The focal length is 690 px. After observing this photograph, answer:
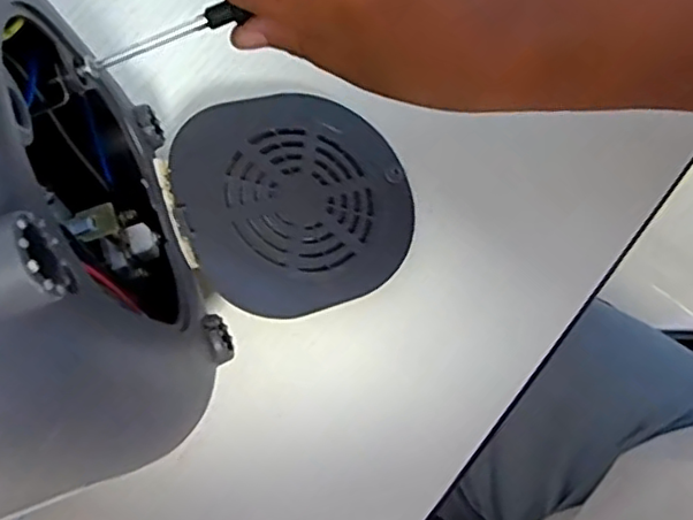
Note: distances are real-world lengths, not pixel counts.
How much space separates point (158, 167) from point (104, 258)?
0.04 metres

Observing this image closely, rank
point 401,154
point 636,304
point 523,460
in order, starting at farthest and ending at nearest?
point 636,304 > point 523,460 > point 401,154

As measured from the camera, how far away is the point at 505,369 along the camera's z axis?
0.32m

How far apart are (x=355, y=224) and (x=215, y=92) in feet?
0.33

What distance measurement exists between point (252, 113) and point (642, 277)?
222.8 cm

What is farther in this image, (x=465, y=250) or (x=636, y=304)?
(x=636, y=304)

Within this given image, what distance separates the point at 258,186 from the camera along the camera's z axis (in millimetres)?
304

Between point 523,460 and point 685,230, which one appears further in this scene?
point 685,230

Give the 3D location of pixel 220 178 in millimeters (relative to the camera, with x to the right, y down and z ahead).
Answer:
(-55, -35, 299)

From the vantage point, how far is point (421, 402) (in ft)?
1.03

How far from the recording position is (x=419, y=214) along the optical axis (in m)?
0.33

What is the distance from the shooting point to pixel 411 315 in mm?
324

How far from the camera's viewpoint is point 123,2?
0.36m

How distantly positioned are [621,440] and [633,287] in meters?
2.01

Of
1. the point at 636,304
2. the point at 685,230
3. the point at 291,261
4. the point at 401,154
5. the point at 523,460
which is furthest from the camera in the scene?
the point at 636,304

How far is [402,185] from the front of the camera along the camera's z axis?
33.2 cm

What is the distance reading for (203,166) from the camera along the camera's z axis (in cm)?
29.7

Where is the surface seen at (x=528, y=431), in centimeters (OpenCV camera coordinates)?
(13.3, 12.5, 49.9)

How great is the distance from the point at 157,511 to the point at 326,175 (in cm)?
17.1

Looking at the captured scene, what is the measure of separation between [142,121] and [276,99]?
65mm

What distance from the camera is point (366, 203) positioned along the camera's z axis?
32.1cm

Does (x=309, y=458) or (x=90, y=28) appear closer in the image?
(x=309, y=458)

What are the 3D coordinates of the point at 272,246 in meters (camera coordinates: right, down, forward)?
(-0.032, -0.006, 0.298)
